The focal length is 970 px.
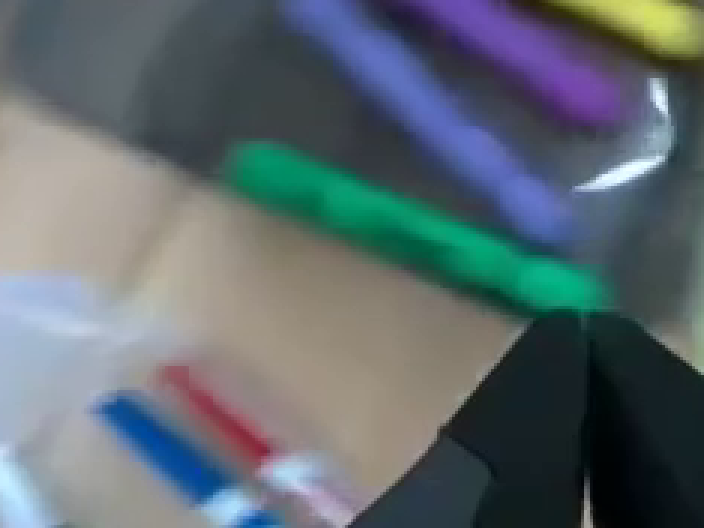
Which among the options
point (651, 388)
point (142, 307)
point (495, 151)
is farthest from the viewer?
point (142, 307)

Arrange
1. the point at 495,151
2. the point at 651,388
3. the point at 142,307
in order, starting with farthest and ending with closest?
the point at 142,307 → the point at 495,151 → the point at 651,388

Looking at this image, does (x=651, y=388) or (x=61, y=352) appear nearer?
(x=651, y=388)

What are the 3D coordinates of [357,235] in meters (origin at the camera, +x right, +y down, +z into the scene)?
(0.003, -0.009, 0.316)

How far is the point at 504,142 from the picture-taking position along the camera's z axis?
31.4 centimetres

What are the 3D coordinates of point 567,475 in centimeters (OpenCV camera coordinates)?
(1.5, 1.5, 6.8)

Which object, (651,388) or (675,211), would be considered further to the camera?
(675,211)

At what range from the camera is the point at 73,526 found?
1.077ft

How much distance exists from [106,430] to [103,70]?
12.0 cm

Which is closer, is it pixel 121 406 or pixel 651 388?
pixel 651 388

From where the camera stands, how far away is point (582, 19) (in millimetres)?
324

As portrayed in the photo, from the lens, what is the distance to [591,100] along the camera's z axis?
1.018ft

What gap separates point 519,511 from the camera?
0.206 ft

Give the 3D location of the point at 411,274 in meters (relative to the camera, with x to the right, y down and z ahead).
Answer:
(0.021, 0.003, 0.325)

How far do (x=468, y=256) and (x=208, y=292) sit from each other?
0.088m

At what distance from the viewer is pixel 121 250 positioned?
338mm

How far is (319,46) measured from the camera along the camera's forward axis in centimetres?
33.6

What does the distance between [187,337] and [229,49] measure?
98 millimetres

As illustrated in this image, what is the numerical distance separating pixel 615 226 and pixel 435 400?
0.083m

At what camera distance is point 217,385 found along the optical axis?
12.93 inches

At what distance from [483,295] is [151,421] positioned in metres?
0.113

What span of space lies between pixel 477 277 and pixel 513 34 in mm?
81

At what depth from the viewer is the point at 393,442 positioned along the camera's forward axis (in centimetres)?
32.0
